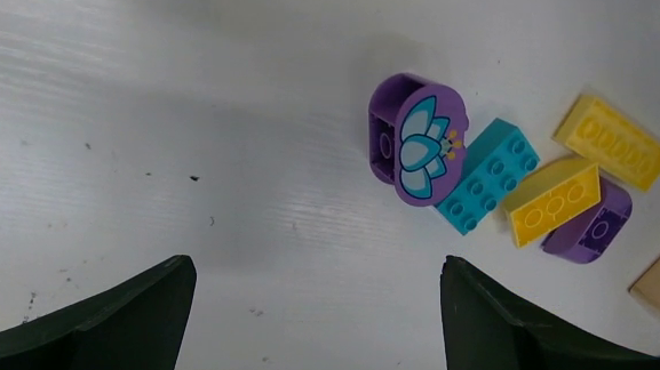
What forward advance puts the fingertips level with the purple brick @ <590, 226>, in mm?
103
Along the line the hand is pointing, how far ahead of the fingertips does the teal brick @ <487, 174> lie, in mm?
99
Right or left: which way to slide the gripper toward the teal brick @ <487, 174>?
right
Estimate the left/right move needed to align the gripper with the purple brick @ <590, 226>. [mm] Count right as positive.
184
